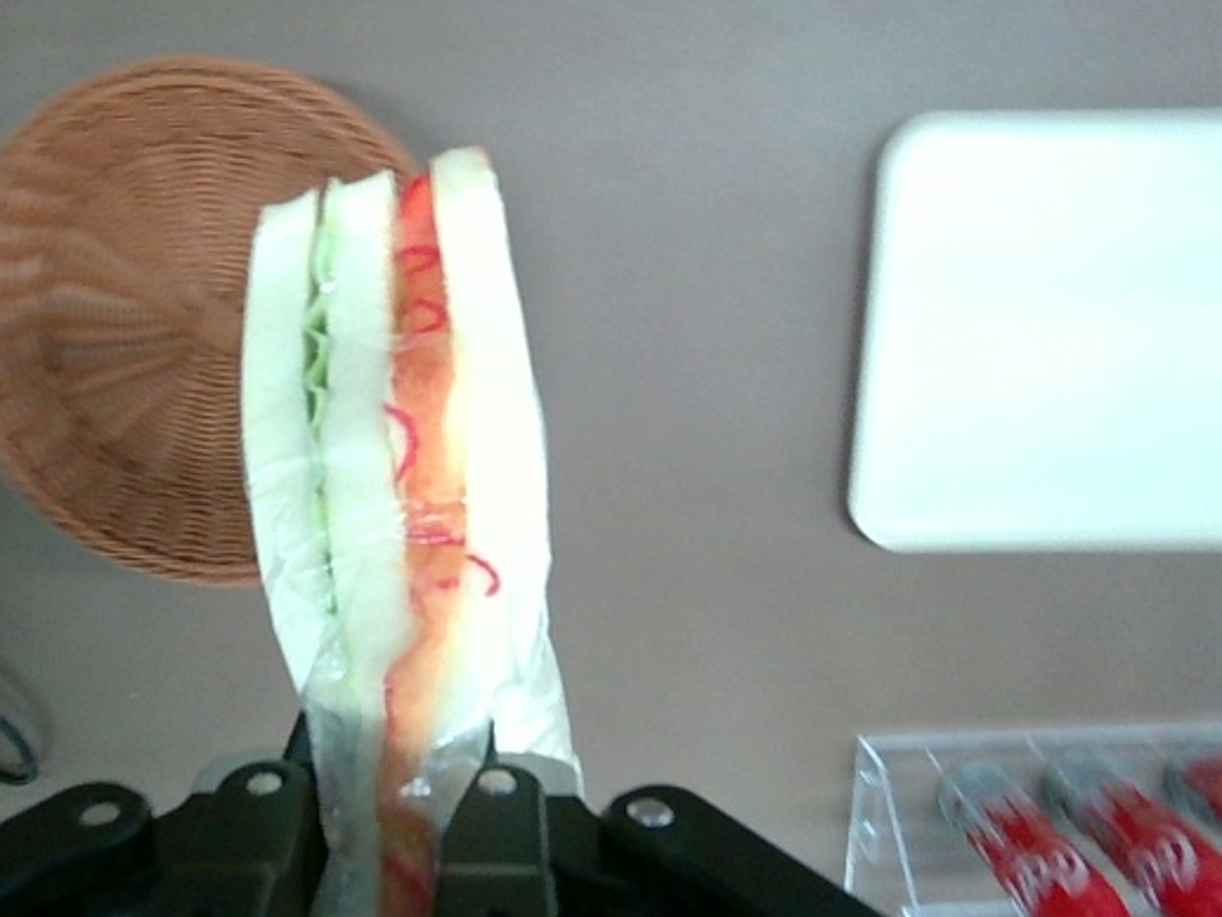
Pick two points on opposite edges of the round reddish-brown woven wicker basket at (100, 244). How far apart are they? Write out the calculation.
Physical size ≈ 27.8 cm
Opposite edges: (59, 526), (234, 62)
Apparent size = √((234 − 59)² + (526 − 62)²) = 496 px
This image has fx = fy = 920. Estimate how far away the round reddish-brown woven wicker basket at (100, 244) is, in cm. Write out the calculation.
Depth = focal length × physical size / apparent size = 920 × 27.8 / 496 = 51.6 cm
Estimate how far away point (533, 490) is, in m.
0.136
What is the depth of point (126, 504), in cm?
55.1
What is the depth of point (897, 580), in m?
0.603
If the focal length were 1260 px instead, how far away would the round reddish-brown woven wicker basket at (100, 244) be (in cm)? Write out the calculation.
Depth = focal length × physical size / apparent size = 1260 × 27.8 / 496 = 70.6 cm
